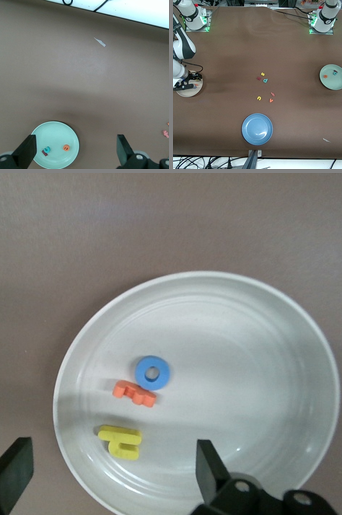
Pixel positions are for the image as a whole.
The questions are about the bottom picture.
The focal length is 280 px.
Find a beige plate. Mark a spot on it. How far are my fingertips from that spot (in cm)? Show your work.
Where the fingertips would meet: pixel (117, 446), depth ≈ 16.4 cm
Beige plate: pixel (249, 358), depth ≈ 20.4 cm
Ahead = object depth - fingertip depth = 20.4 - 16.4 = 4.0 cm
Right of the fingertips ≈ 9.4 cm
Down from the fingertips ≈ -5.0 cm
Straight-line distance = √(ahead² + right² + down²) = √(4.0² + 9.4² + (-5.0)²) = 11.4 cm
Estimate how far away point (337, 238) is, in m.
0.19
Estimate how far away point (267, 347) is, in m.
0.20
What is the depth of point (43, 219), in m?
0.19
